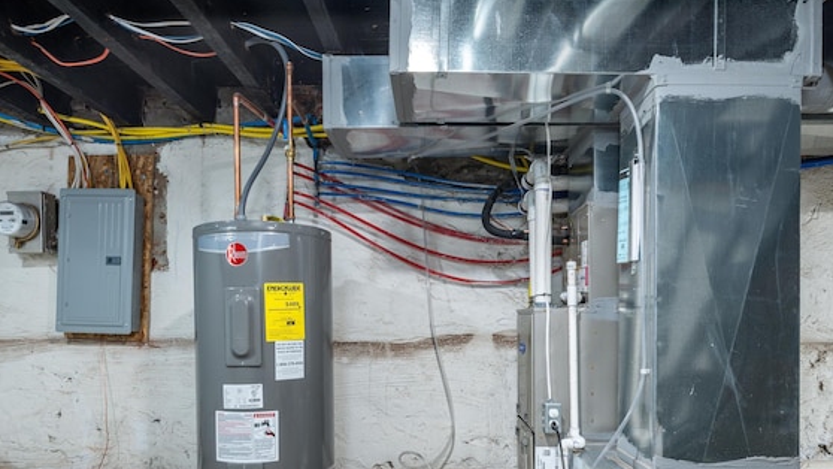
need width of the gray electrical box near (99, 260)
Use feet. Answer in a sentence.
The gray electrical box near (99, 260) is roughly 1.2 ft across.
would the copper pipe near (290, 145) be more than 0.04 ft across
Yes
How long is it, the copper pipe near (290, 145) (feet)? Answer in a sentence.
In the real world, the longest dimension of the copper pipe near (290, 145) is about 2.1 ft.
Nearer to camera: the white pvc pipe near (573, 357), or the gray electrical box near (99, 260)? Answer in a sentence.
Of the white pvc pipe near (573, 357) and the gray electrical box near (99, 260), the lower depth value goes to the white pvc pipe.
